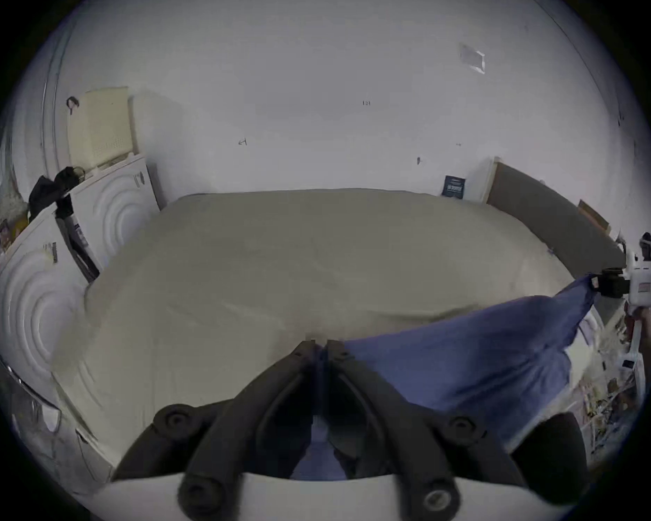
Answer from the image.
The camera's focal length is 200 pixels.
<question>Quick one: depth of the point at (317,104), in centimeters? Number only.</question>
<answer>77.7</answer>
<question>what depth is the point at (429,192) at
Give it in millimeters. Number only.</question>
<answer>1094</answer>
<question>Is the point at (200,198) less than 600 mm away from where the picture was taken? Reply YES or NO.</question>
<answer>NO</answer>
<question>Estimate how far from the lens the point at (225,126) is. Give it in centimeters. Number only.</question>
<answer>79.5</answer>
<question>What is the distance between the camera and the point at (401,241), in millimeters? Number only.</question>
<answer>584</answer>
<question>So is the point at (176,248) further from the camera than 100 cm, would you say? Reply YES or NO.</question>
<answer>NO</answer>
